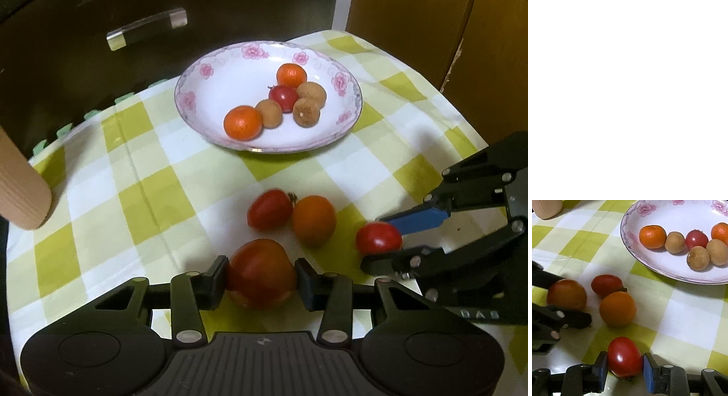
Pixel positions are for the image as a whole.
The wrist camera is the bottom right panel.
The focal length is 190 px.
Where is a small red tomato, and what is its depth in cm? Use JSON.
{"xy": [624, 356], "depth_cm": 13.2}
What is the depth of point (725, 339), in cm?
16.6
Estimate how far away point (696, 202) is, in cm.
23.9
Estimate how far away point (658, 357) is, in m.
0.171
